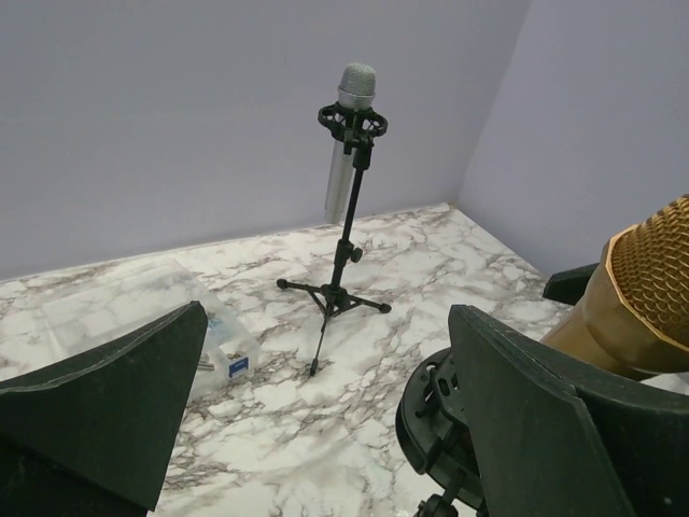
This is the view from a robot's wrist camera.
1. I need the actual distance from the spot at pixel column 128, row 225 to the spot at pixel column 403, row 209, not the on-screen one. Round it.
approx. 0.61 m
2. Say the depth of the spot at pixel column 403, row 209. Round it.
approx. 1.04 m
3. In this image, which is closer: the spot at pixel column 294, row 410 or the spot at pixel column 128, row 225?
the spot at pixel column 294, row 410
